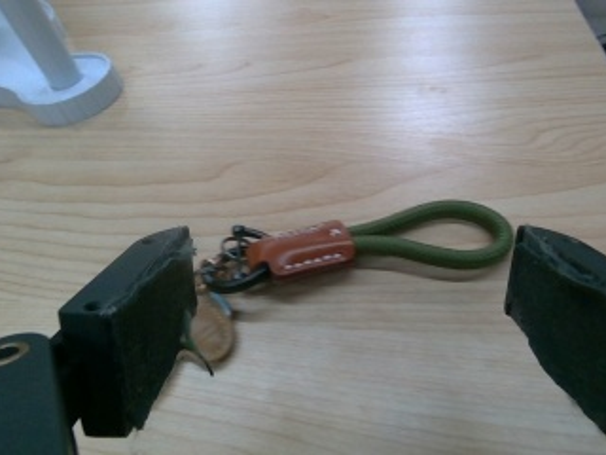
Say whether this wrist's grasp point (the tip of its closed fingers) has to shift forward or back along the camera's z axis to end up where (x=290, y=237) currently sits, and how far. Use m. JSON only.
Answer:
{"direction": "forward", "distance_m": 0.046}

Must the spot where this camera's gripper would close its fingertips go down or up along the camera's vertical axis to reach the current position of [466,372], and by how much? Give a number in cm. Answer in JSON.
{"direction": "down", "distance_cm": 4.1}

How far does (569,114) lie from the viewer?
202mm

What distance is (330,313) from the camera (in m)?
0.151

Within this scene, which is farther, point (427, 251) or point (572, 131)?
point (572, 131)

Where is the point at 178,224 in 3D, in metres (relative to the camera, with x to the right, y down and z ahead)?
(-0.056, -0.001, 0.189)

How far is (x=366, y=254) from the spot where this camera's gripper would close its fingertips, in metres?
0.054

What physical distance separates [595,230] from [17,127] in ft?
1.035

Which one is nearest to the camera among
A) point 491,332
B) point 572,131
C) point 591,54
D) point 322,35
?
point 491,332

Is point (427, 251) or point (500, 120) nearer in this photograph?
point (427, 251)

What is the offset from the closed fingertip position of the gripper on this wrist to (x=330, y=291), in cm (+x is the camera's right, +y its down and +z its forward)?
(-0.2, 1.8, 4.5)

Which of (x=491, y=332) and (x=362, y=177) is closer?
(x=491, y=332)

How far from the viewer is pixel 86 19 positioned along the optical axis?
352 millimetres

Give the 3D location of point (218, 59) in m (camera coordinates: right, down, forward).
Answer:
(-0.057, -0.114, 0.281)

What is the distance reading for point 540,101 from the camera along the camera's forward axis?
21.1cm

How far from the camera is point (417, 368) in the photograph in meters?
0.135

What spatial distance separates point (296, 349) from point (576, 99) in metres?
0.193

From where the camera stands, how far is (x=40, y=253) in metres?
0.190

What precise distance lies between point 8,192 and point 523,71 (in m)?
0.290

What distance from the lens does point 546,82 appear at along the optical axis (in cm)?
22.0

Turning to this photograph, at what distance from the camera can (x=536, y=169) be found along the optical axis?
182 millimetres

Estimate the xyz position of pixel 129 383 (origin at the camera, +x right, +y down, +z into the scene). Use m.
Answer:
(-0.028, 0.026, 0.068)

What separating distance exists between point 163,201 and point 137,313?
0.138 m

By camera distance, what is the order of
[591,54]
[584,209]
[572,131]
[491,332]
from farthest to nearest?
[591,54], [572,131], [584,209], [491,332]

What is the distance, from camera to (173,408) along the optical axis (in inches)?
5.43

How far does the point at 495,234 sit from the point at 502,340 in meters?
0.043

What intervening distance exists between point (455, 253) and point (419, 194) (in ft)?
0.128
